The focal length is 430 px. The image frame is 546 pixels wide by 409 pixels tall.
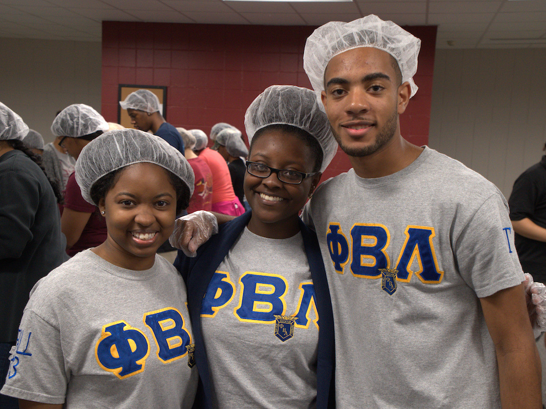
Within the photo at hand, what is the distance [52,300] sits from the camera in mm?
1069

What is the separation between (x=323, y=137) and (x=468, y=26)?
567 centimetres

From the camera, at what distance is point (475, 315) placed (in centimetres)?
116

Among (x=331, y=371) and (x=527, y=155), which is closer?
(x=331, y=371)

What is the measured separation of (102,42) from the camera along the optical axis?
6691 mm

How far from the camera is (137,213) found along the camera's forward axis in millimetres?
1198

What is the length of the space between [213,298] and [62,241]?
1073 mm

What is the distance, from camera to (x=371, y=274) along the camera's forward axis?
1213mm

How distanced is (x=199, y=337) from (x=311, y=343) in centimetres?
32

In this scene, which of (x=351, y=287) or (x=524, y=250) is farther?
(x=524, y=250)

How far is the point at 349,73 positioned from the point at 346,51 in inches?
3.5

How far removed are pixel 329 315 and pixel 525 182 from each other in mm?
2333

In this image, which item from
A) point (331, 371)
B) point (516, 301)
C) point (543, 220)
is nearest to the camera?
point (516, 301)

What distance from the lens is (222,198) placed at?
14.2 ft

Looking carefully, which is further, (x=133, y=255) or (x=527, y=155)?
(x=527, y=155)

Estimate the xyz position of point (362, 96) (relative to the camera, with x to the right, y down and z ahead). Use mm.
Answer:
(246, -297, 1189)

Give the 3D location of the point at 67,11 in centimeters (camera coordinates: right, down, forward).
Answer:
(-293, -276, 617)

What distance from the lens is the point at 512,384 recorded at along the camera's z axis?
1.09m

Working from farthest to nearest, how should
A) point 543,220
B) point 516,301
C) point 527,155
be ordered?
point 527,155 > point 543,220 > point 516,301

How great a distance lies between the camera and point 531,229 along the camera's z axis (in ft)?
9.46

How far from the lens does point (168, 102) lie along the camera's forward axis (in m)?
6.75

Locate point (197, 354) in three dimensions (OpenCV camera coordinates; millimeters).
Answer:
(-216, 432, 1244)

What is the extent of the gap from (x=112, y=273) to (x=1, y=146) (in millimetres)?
1276
